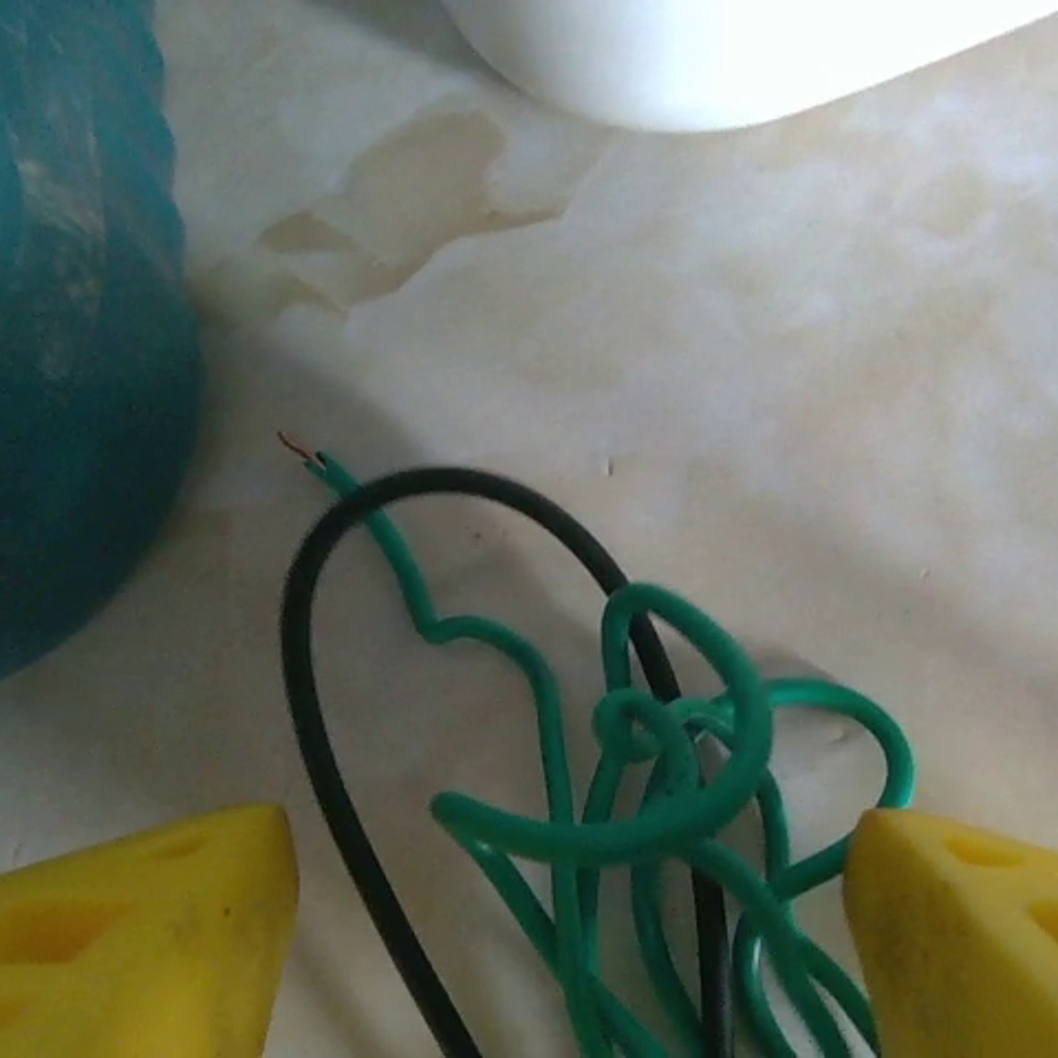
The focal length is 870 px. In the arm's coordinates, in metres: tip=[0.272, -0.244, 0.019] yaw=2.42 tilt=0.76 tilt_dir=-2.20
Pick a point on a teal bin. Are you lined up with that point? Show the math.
Teal bin: at (40, 373)
Where the gripper would land if it went straight down: (574, 852)
Gap right in the picture: about -0.048 m
Gap up in the picture: about 0.043 m
Picture right, in the arm's axes = (cos(yaw), sin(yaw)) = (cos(2.42), sin(2.42)) = (-0.751, 0.661)
Picture up, in the arm's axes = (-sin(yaw), cos(yaw)) = (-0.661, -0.751)
Move = gap right * picture right + gap up * picture up = -0.048 * (-0.751, 0.661) + 0.043 * (-0.661, -0.751) = (0.008, -0.064) m
New position = tip + move = (0.272, -0.244) + (0.008, -0.064) = (0.280, -0.308) m
Length of the move = sqrt(0.008^2 + (-0.064)^2) = 0.064 m
Lined up (within 0.02 m)? 0.064 >= 0.02, so no
